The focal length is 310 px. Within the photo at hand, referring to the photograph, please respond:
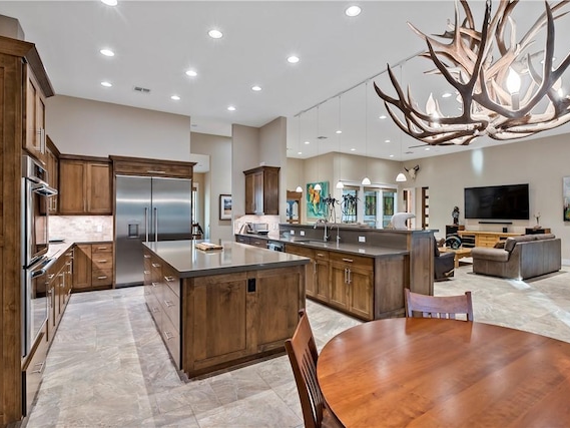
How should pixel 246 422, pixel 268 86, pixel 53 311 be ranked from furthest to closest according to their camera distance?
pixel 268 86 > pixel 53 311 > pixel 246 422

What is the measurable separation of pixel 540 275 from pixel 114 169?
342 inches

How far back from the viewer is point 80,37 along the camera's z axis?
3.78 metres

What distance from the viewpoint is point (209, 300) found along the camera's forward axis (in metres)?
2.54

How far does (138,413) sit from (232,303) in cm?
96

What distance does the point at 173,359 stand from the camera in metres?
2.80

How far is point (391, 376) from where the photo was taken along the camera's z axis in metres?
1.13

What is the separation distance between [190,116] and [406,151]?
7198 mm

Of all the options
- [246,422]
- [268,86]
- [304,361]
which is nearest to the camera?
[304,361]

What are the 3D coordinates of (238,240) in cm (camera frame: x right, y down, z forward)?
(-104, 59, 709)

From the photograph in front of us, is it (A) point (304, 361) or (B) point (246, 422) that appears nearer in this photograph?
(A) point (304, 361)

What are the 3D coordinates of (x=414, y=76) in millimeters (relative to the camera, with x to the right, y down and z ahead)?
(1997, -2118, 4730)

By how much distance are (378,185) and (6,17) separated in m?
10.6

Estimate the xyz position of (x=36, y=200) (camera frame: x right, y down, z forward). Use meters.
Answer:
(-1.86, -0.10, 2.38)

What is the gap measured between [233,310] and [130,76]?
410 cm

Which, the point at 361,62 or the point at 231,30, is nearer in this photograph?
the point at 231,30

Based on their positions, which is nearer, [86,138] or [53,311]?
[53,311]

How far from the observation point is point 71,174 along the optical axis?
214 inches

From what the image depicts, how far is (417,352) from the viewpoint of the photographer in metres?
1.32

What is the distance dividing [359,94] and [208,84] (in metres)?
2.59

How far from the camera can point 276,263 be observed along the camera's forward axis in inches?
110

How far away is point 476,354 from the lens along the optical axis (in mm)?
1293

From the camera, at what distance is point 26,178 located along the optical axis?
2029mm
